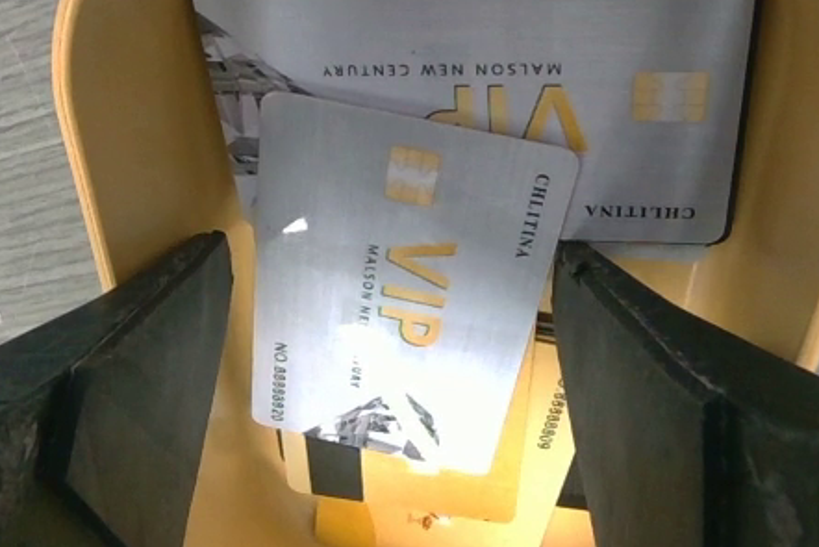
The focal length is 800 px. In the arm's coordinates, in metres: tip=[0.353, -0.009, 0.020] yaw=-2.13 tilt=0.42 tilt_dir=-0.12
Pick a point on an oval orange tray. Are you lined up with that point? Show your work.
Oval orange tray: pixel (91, 76)
Where the gripper would land: (387, 257)
Error right in the image ≈ -0.034 m
Error up in the image ≈ 0.045 m
Image right, in the arm's axes = (cos(yaw), sin(yaw)) = (cos(-2.13), sin(-2.13)) = (-0.531, -0.848)
Image up, in the arm's axes = (-sin(yaw), cos(yaw)) = (0.848, -0.531)
Move = error right × image right + error up × image up = -0.034 × (-0.531, -0.848) + 0.045 × (0.848, -0.531) = (0.056, 0.005) m
Goal = tip + move = (0.353, -0.009) + (0.056, 0.005) = (0.409, -0.004) m
Length of the move = √(0.056² + 0.005²) = 0.056 m
Lined up (within 0.02 m)? 0.056 ≥ 0.02, so no
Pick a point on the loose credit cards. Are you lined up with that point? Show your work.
Loose credit cards: pixel (425, 195)
Where the gripper would land: (387, 257)
Error right in the image ≈ 0.008 m
Error up in the image ≈ 0.017 m
Image right, in the arm's axes = (cos(yaw), sin(yaw)) = (cos(-2.13), sin(-2.13)) = (-0.531, -0.848)
Image up, in the arm's axes = (-sin(yaw), cos(yaw)) = (0.848, -0.531)
Move = error right × image right + error up × image up = 0.008 × (-0.531, -0.848) + 0.017 × (0.848, -0.531) = (0.010, -0.016) m
Goal = tip + move = (0.353, -0.009) + (0.010, -0.016) = (0.363, -0.025) m
Length of the move = √(0.010² + (-0.016)²) = 0.019 m
Lined up (within 0.02 m)? 0.019 < 0.02, so yes
